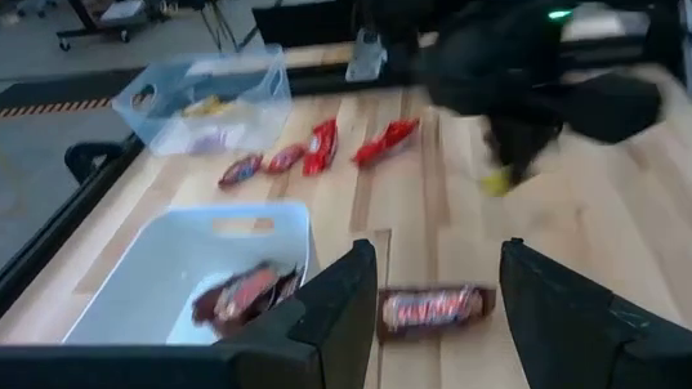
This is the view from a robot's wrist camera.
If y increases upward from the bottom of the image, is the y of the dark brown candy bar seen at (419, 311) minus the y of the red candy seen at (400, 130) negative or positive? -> negative
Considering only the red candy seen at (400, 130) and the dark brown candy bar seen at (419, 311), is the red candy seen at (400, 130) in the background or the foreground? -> the background
